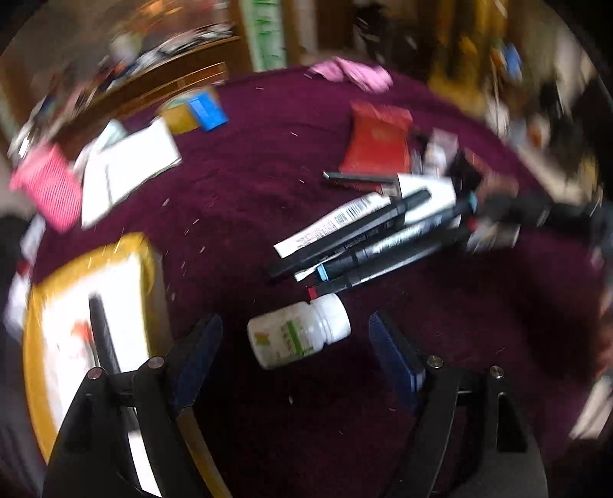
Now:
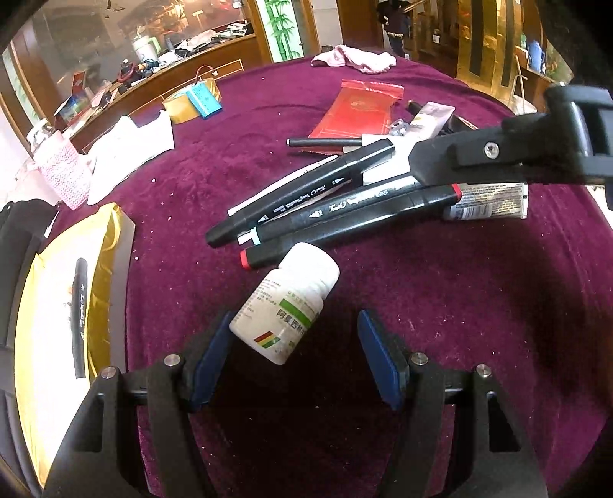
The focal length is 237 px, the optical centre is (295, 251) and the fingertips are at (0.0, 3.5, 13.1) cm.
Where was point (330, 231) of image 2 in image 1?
[387, 268]
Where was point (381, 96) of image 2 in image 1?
[396, 128]
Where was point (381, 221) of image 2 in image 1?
[422, 256]
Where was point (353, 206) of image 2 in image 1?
[402, 246]
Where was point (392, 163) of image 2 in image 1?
[427, 206]
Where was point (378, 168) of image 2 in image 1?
[416, 210]
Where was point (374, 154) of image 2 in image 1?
[416, 200]
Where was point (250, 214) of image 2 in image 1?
[313, 254]
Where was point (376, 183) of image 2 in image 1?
[414, 223]
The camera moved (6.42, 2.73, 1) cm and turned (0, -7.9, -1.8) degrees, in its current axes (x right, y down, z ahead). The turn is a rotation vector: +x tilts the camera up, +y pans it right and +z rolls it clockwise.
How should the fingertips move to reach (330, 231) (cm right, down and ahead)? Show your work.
In image 1: (387, 268)
Lens distortion: small
With the camera's turn undone = (387, 268) rotated by (0, 7.9, 1.8) degrees = (426, 273)
Shift in x = 426 - 330 = 96 px
Pixels from centre = 426 - 295 = 131 px
Depth = (focal length * move right - pixels from centre * move ahead) / shift = (237 * 6.42 - 131 * 1) / 96 = (1521.54 - 131) / 96 = 1390.54 / 96 = 14.5 cm
Right of the camera = (x - centre x) * depth / focal length = (330 - 295) * 14.5 / 237 = 2.1 cm
Down from the camera = (y - centre y) * depth / focal length = (231 - 251) * 14.5 / 237 = -1.2 cm
From the fingertips = (right, down, depth) - fingertips = (2.1, -1.2, 14.5) - (0.0, 3.5, 13.1) = (2.1, -4.7, 1.4) cm
Is that point where the fingertips would close? no
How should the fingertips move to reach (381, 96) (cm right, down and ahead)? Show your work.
In image 1: (396, 128)
Lens distortion: large, but it mostly cancels out here
With the camera's turn undone = (396, 128) rotated by (0, 7.9, 1.8) degrees = (442, 123)
Shift in x = 442 - 381 = 61 px
Pixels from centre = 442 - 295 = 147 px
Depth = (focal length * move right - pixels from centre * move ahead) / shift = (237 * 6.42 - 147 * 1) / 61 = (1521.54 - 147) / 61 = 1374.54 / 61 = 22.5 cm
Right of the camera ~ 10.3 cm
Down from the camera ~ -18.5 cm
From the fingertips = (right, down, depth) - fingertips = (10.3, -18.5, 22.5) - (0.0, 3.5, 13.1) = (10.3, -22.0, 9.4) cm
Is that point where the fingertips would close? no
